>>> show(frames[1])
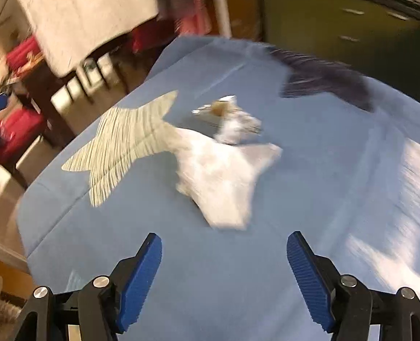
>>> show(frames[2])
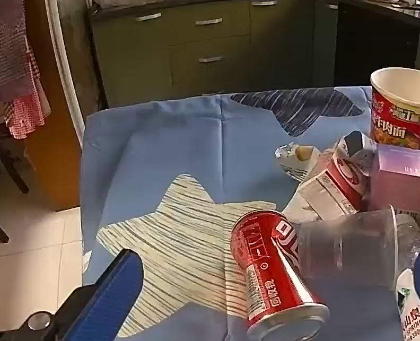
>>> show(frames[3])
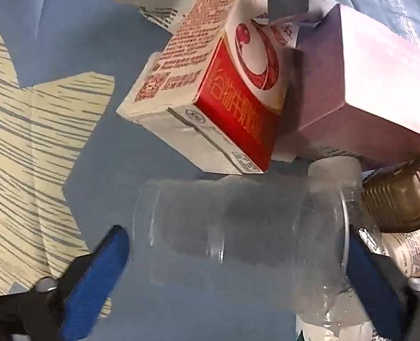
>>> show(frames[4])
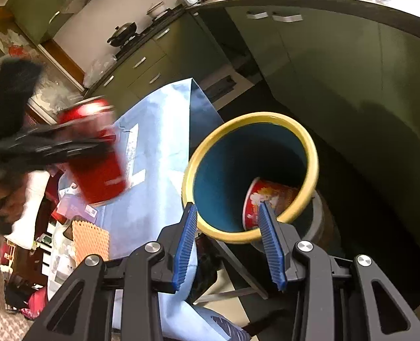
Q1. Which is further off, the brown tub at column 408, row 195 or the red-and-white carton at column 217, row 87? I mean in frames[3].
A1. the brown tub

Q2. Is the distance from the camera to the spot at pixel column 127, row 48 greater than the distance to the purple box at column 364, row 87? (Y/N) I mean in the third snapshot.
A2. Y

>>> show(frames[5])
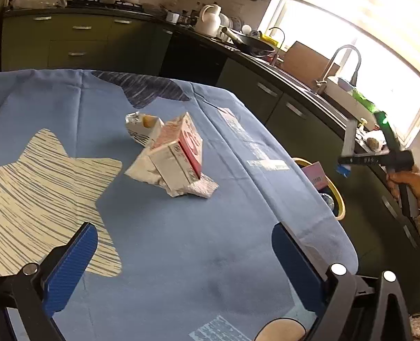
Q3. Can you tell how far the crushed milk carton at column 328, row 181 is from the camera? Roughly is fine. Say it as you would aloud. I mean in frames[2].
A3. twenty-eight centimetres

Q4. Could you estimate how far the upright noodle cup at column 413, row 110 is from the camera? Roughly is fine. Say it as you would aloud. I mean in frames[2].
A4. thirty-three centimetres

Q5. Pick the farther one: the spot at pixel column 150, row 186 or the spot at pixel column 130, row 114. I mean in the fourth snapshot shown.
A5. the spot at pixel column 130, row 114

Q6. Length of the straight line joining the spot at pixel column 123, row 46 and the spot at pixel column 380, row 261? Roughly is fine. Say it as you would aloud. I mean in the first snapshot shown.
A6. one hundred ninety-five centimetres

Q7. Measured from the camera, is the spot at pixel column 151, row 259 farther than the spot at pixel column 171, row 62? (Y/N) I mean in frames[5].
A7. N

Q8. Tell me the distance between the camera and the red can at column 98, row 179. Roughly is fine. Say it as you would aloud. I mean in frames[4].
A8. twenty centimetres

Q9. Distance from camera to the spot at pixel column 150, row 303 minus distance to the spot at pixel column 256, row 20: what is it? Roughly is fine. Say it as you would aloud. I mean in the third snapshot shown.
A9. four centimetres

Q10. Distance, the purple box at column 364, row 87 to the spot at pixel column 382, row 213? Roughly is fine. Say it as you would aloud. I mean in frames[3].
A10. eight centimetres

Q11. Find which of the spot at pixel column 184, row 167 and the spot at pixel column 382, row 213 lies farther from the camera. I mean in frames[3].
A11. the spot at pixel column 184, row 167

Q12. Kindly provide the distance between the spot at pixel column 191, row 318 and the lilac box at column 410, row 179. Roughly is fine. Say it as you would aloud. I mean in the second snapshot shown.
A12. twenty-four centimetres

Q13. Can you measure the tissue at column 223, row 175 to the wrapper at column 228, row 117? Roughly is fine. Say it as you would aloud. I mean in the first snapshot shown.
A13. seven centimetres

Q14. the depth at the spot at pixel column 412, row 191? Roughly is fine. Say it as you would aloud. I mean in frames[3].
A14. eleven centimetres

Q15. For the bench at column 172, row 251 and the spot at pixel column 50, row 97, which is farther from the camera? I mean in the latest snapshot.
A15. the spot at pixel column 50, row 97

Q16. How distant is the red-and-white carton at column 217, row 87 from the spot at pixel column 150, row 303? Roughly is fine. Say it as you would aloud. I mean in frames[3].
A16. thirteen centimetres

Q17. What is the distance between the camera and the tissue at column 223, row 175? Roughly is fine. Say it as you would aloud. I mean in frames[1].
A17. twenty-two centimetres

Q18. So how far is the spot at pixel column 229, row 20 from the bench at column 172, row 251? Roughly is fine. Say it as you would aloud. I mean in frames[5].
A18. one hundred eighty centimetres

